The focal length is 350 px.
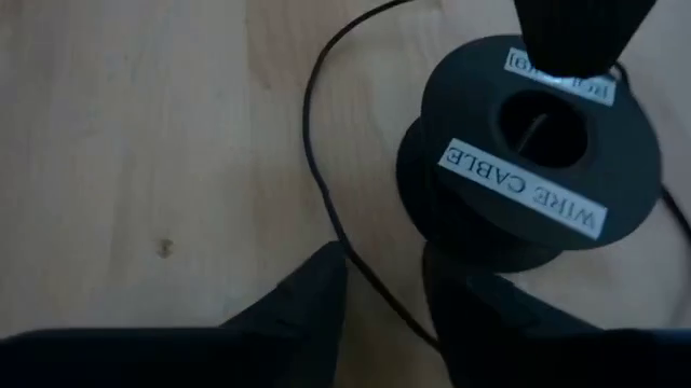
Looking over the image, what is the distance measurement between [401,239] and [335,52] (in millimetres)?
73

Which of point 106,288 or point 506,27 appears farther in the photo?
point 506,27

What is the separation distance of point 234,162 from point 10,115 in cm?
6.9

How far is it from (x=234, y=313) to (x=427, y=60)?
0.11 m

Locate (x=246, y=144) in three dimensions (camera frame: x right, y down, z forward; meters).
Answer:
(-0.031, -0.015, 0.107)

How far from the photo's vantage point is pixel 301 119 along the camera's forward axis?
0.11 meters

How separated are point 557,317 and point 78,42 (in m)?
0.16

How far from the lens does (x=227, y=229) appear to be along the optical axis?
9.8cm

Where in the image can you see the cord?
[328, 203]

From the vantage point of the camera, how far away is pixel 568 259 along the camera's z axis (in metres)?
0.10

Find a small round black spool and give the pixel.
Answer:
(528, 151)

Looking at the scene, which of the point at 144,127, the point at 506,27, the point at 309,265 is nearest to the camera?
the point at 309,265

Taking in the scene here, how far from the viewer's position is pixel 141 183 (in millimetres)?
101

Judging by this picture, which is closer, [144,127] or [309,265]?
[309,265]

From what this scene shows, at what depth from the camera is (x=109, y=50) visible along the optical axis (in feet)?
0.40

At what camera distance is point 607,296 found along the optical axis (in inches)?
3.90

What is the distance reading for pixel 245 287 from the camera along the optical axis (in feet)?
0.31

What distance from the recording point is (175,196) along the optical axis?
0.330 ft

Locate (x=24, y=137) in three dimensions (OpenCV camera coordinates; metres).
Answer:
(-0.096, -0.017, 0.103)
